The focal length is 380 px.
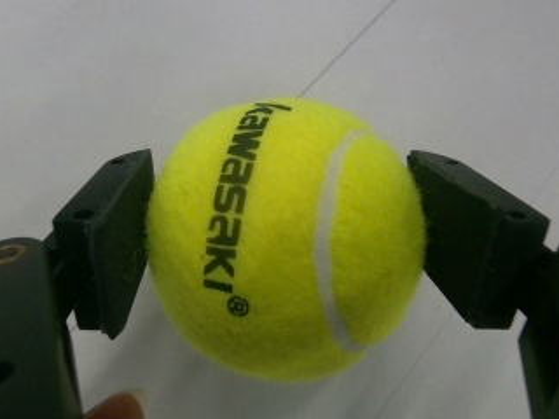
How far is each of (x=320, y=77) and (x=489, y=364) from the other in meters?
0.119

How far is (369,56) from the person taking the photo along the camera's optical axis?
15.0 centimetres

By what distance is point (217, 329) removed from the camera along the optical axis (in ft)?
0.263

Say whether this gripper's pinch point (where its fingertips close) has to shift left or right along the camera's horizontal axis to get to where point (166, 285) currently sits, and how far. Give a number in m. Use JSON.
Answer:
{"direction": "left", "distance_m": 0.023}

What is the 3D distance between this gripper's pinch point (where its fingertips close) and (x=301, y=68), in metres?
0.062

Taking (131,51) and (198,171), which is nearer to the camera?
(198,171)

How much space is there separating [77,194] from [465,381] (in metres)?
0.135

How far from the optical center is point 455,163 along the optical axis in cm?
10.2

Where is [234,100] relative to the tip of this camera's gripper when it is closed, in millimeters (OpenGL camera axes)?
(-14, 35, -29)

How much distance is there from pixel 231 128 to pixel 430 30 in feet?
0.383

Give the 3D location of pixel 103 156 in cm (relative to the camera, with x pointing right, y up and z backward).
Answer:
(-6.0, 1.8, -12.5)

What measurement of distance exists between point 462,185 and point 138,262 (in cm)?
7.9

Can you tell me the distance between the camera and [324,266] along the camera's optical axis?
76 mm

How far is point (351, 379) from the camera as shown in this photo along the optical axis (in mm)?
126

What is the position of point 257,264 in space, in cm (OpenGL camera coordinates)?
(-0.4, -1.1, -7.5)

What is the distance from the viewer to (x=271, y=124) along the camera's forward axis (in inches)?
3.32

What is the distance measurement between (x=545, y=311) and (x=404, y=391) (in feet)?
0.222

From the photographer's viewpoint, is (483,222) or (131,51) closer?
(483,222)

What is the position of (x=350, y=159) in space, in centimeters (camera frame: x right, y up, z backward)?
(1.5, 1.1, -8.2)

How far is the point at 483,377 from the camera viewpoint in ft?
0.441

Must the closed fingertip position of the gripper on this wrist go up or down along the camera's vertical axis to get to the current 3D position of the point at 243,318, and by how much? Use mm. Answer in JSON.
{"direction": "down", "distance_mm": 27}

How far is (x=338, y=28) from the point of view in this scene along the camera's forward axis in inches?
5.91

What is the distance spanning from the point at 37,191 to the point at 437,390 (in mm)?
149

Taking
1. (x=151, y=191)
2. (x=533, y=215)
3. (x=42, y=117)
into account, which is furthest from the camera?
(x=42, y=117)

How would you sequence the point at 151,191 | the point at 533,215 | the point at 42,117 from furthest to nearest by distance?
1. the point at 42,117
2. the point at 151,191
3. the point at 533,215

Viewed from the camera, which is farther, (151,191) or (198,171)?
(151,191)

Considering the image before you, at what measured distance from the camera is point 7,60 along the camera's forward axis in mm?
125
